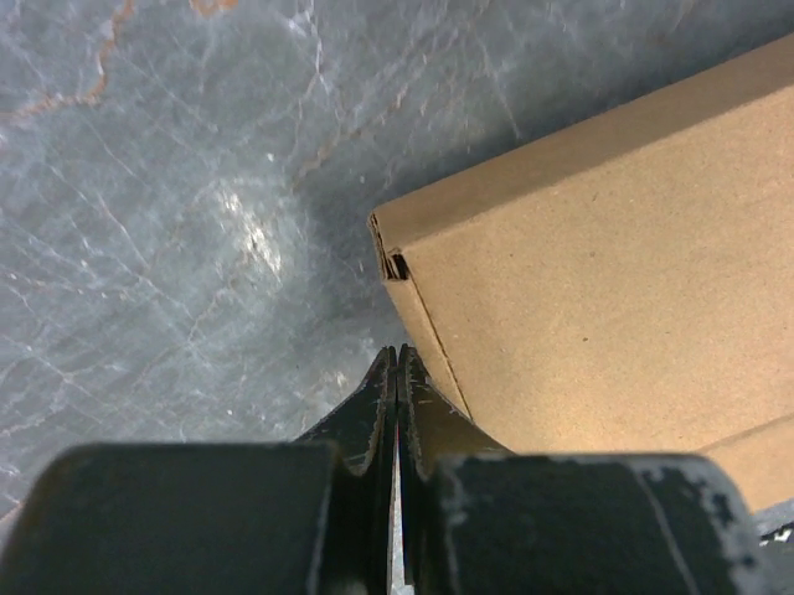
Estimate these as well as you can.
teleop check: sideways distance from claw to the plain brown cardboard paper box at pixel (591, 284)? 1.9 inches right.
